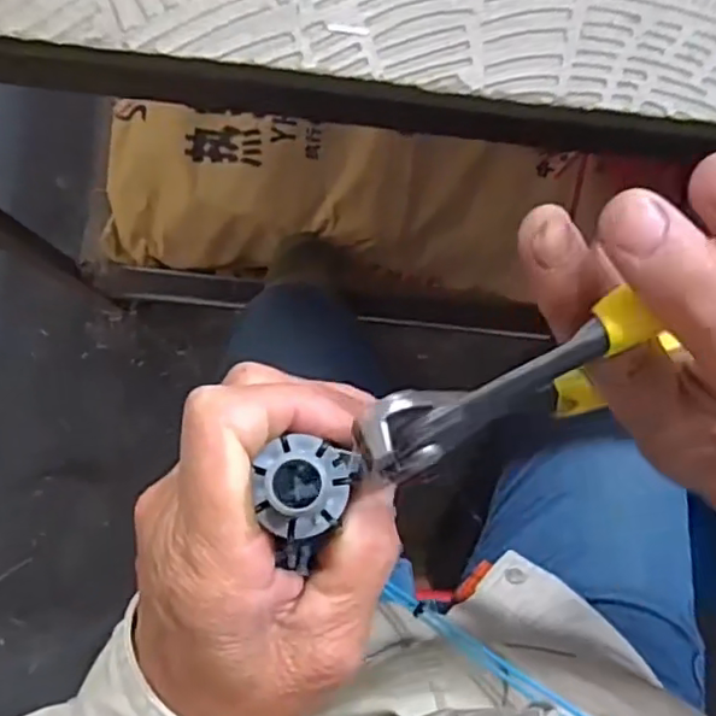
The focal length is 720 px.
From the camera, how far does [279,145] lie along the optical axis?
857mm

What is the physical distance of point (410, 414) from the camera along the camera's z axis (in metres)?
0.170

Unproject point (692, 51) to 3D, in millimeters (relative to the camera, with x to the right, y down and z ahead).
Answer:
(139, -124, 306)

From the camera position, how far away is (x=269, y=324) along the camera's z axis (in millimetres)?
509

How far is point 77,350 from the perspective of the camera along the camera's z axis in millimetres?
1019

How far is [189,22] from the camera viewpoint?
0.295 metres

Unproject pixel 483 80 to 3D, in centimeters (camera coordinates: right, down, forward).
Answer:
(5.2, -10.9, 30.0)

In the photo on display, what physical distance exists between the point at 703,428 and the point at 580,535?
0.327m

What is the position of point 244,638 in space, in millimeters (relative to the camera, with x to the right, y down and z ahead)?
(-27, 70, 172)

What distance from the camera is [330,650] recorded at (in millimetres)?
184

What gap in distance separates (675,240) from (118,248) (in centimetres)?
83.8

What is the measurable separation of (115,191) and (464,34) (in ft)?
2.237

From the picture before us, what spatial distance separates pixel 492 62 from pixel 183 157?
62.3cm

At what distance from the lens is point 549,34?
30.5 centimetres

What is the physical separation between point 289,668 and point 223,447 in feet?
0.214

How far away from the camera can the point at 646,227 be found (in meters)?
0.147

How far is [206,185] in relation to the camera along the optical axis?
0.849 meters
